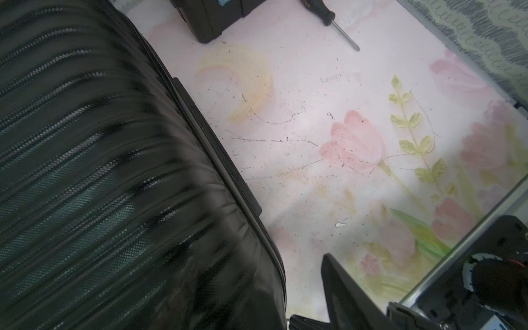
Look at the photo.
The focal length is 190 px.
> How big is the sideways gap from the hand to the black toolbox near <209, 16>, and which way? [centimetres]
left by 8.6 cm
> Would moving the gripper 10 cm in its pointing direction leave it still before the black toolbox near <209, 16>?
yes
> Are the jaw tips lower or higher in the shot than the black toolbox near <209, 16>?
lower
